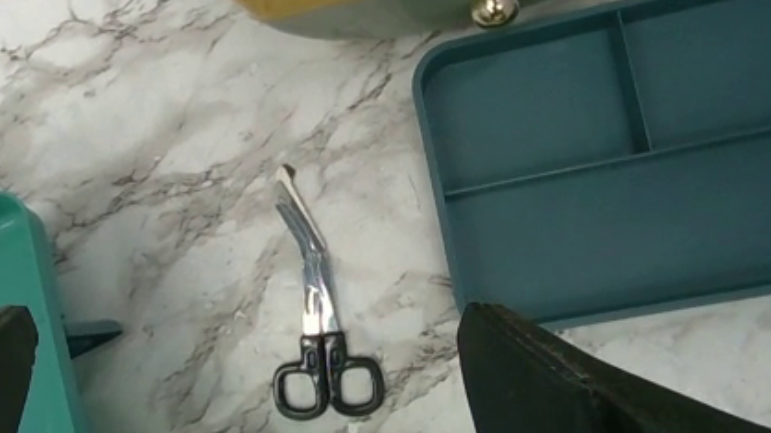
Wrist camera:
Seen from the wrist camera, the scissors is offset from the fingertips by 35mm to the right.
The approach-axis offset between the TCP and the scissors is 122mm.
